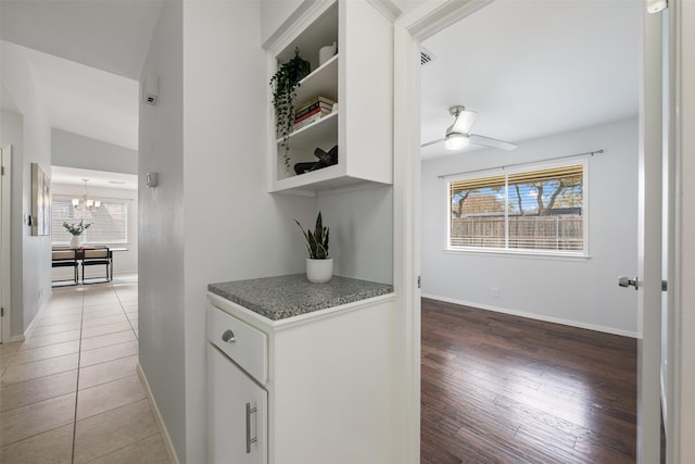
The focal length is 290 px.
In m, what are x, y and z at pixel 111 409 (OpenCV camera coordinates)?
(-1.51, 1.13, 1.83)

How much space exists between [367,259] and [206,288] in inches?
29.8

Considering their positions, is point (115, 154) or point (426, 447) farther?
point (115, 154)

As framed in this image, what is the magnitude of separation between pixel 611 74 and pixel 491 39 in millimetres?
1211

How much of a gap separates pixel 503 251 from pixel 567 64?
99.7 inches

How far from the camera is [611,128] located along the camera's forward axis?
10.6 ft

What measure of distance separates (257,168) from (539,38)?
78.2 inches

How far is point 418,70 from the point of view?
4.27 ft

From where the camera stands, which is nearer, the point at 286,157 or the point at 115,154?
the point at 286,157

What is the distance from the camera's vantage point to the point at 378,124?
4.07 ft

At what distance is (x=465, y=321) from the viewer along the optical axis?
12.1 ft

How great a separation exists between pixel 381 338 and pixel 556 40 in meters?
2.20

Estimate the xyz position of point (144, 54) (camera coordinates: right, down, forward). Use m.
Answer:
(-1.43, -1.25, 2.01)

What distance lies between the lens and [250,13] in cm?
147

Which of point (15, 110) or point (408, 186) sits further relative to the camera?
point (15, 110)

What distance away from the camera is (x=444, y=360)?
2555 mm

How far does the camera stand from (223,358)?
1.14 m

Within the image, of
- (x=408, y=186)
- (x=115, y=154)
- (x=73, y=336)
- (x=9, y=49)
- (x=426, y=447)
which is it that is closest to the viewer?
(x=408, y=186)

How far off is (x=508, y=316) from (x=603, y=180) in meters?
1.98

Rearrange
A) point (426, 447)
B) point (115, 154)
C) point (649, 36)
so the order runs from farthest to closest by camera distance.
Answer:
point (115, 154), point (426, 447), point (649, 36)

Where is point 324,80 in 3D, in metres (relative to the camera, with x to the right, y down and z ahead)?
(-0.11, -0.72, 1.36)

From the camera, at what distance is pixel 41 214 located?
364cm

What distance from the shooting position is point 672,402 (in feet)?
1.99
